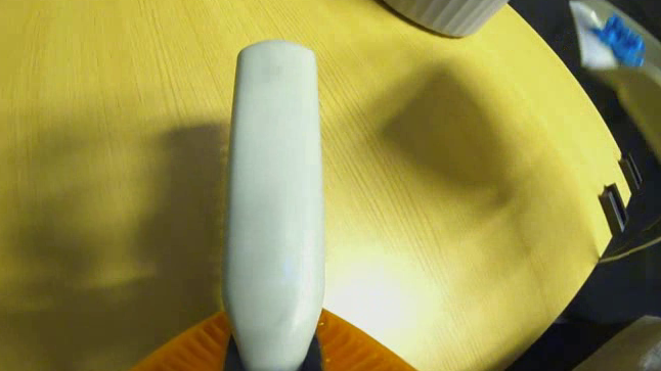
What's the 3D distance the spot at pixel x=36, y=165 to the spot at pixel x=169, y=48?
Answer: Approximately 6.6in
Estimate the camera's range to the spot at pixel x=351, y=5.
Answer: Approximately 13.6in
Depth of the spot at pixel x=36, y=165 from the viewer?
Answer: Approximately 6.9in
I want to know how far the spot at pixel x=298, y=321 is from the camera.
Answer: Approximately 4.1in
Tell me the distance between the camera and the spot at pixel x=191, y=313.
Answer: Approximately 7.4in
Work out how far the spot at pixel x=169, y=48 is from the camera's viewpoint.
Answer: Approximately 9.7in
